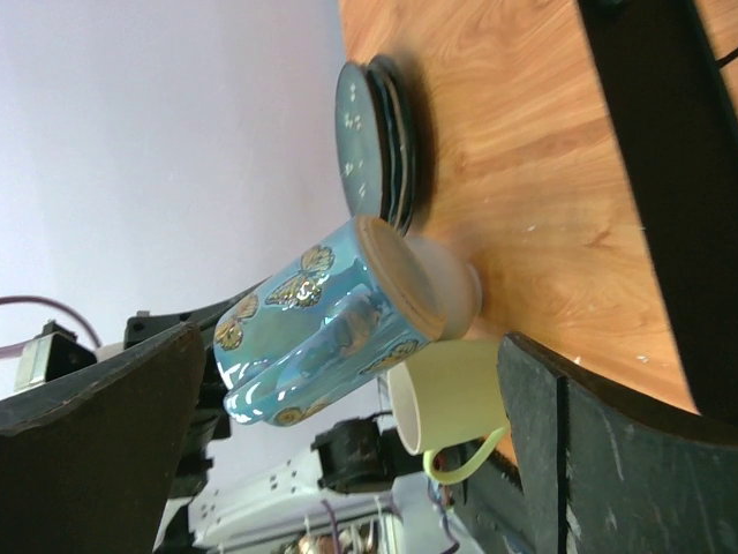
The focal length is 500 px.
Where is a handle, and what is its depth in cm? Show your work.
Position in the image: (344, 334)
Endpoints: (235, 419), (373, 304)
Size in the image = sqrt((373 - 235)^2 + (419 - 304)^2) = 180 px
Real size: about 8.9 cm
Depth = focal length * real size / size in the image = 500 * 8.9 / 180 = 24.7 cm
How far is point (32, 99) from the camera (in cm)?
77.8
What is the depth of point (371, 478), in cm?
58.5
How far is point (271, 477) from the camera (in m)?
0.62
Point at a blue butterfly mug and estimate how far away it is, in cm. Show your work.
Position in the image: (375, 294)
Endpoints: (304, 253), (370, 379)
Size in the image = sqrt((370 - 304)^2 + (379 - 253)^2) = 142 px
Real size: about 7.6 cm
Depth = focal length * real size / size in the image = 500 * 7.6 / 142 = 26.8 cm
